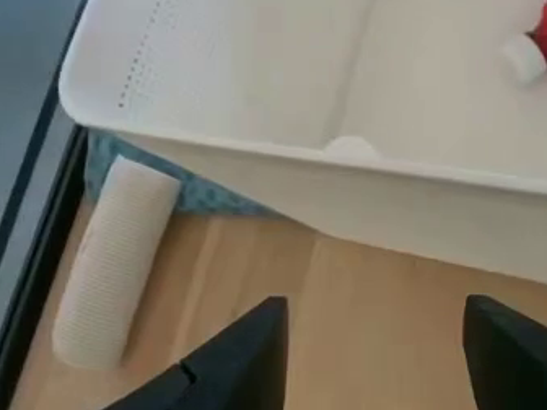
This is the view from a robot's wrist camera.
distance camera to the surface at (230, 249) (cm):
41
measured distance the surface at (308, 368) to the surface at (472, 153) (cm):
18
spatial distance the surface at (28, 186) to the surface at (220, 200) (cm):
180
the surface at (28, 186) vs the surface at (349, 296) nearer:
surface at (349, 296)
